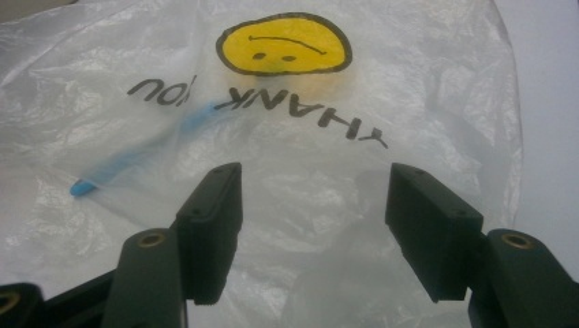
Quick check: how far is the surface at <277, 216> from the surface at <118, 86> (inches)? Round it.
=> 8 in
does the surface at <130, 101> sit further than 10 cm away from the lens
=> Yes
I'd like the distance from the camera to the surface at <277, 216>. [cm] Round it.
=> 19 cm
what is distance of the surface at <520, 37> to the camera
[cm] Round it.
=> 28 cm
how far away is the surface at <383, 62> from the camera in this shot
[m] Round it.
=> 0.26 m
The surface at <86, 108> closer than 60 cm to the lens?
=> Yes
